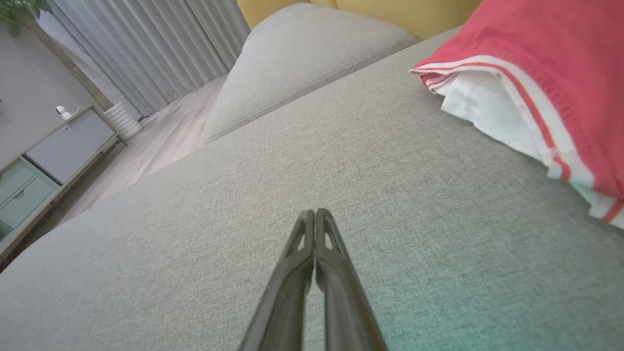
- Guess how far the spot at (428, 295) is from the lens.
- 12.0 centimetres
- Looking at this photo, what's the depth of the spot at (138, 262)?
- 22.6 centimetres
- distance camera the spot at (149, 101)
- 354.3 centimetres
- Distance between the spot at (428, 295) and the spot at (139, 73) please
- 417.2 centimetres
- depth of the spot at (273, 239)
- 18.0 centimetres
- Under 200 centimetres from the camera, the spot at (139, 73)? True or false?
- False
